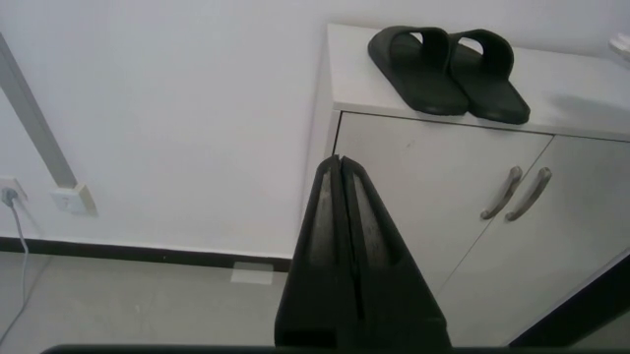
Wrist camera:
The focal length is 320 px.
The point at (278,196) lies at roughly 0.803 meters from the camera.
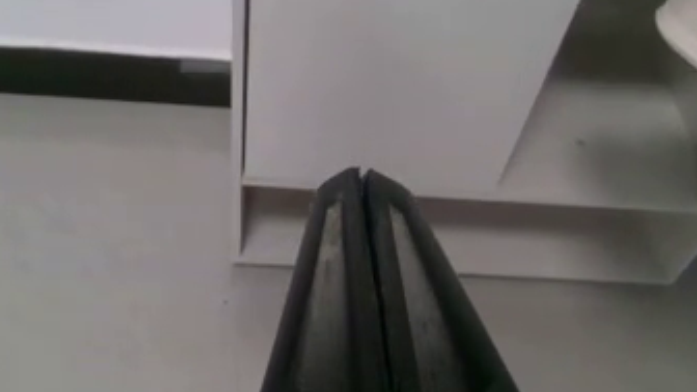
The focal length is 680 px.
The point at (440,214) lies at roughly 0.788 meters from the camera.
